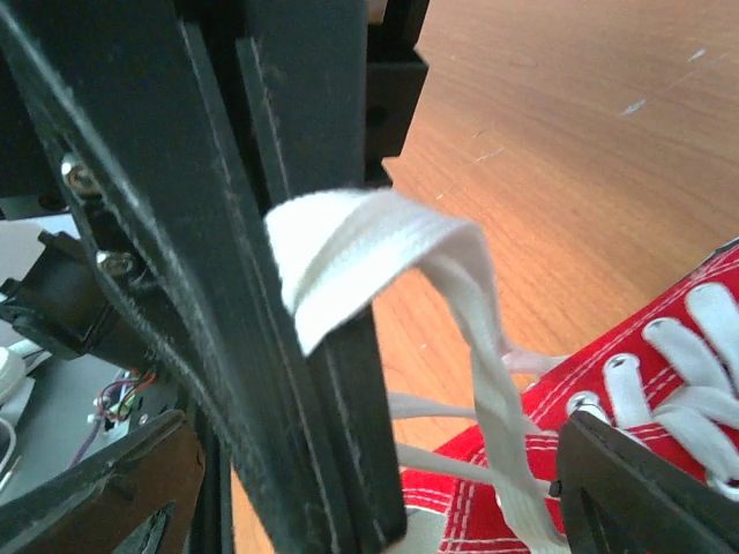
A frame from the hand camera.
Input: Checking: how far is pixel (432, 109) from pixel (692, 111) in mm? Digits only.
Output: 201
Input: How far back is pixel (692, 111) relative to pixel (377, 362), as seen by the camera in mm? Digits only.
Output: 164
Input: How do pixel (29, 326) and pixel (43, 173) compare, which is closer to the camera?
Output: pixel (43, 173)
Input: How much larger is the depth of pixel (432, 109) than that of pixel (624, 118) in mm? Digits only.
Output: 137
